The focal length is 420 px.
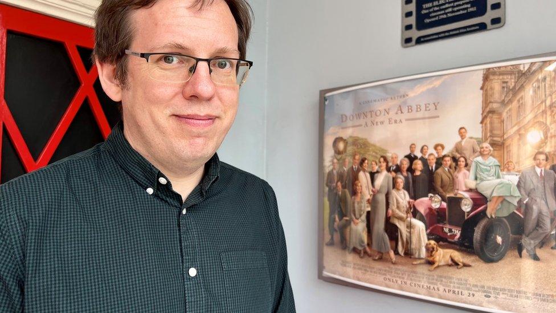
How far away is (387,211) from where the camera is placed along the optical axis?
1404mm

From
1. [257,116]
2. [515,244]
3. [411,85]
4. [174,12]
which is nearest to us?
[174,12]

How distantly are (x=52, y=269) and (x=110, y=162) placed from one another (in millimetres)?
225

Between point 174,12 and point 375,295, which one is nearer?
point 174,12

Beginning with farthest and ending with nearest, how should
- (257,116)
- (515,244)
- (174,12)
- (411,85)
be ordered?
(257,116)
(411,85)
(515,244)
(174,12)

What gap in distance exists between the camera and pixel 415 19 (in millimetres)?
1421

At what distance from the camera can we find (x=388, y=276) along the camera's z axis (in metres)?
1.38

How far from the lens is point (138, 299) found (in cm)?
73

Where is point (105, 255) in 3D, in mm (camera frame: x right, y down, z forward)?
(-301, 172, 737)

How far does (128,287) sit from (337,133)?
1017 mm

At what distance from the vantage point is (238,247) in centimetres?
90

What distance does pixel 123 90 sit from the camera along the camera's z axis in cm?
80

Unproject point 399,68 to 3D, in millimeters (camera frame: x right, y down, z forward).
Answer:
(419, -305, 1462)

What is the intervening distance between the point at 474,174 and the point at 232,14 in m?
0.81

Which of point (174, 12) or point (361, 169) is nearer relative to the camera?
point (174, 12)

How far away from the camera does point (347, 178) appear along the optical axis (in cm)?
153

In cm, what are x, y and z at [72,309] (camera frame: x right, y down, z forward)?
(-34, 25, 69)

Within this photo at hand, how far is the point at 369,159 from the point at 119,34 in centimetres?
94

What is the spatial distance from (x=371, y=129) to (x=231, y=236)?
0.75 meters

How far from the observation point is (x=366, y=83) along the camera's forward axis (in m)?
1.47

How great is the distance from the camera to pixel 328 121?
1.60 metres

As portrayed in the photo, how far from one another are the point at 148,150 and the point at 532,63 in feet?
3.25
